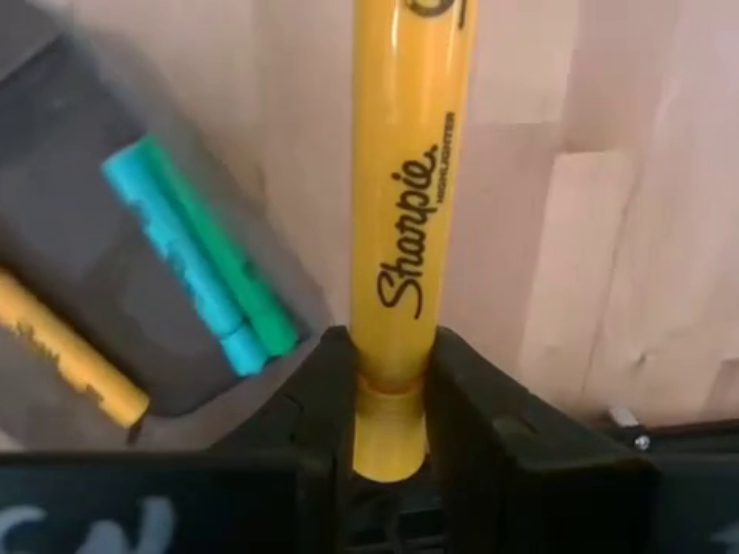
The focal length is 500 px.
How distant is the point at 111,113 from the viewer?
0.201 meters

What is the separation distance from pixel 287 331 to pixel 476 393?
0.572 feet

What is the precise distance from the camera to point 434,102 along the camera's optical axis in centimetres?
6.9

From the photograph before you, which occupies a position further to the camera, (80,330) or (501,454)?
(80,330)

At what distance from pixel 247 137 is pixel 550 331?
0.198m

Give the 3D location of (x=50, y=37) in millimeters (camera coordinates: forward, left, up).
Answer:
(187, 126, 94)

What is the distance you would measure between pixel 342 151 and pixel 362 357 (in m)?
0.154

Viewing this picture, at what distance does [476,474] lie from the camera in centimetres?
7.4

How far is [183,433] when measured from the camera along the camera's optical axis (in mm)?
276

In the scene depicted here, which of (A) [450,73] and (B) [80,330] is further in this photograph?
(B) [80,330]

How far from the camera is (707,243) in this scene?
28.5 cm

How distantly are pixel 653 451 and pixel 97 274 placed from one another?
0.346 metres

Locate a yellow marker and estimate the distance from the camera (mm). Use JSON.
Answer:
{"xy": [408, 200], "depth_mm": 75}

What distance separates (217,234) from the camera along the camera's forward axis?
0.212 metres

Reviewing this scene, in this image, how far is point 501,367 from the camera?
29.6 cm

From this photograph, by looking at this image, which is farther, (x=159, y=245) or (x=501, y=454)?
(x=159, y=245)

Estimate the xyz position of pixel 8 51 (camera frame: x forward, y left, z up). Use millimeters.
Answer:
(186, 142, 89)

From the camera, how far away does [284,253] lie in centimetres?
24.2
